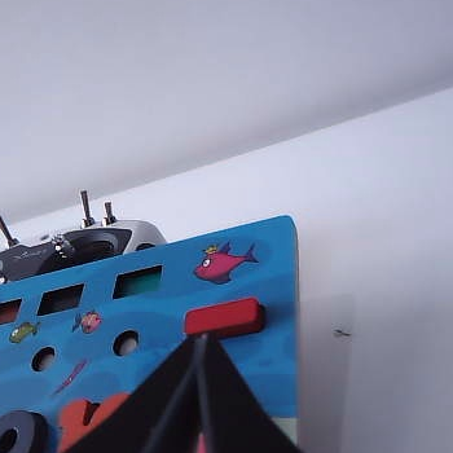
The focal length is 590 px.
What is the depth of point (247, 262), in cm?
26.5
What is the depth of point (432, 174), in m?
0.41
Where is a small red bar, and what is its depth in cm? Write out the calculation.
Position in the image: (237, 317)
Edges: (184, 326), (263, 313)
Size in pixels = √((263 - 184)² + (326 - 313)²) = 80 px
Actual size ≈ 3.4 cm
Distance = focal length × actual size / size in pixels = 590 × 3.4 / 80 = 25.1 cm
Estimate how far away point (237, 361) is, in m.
0.23
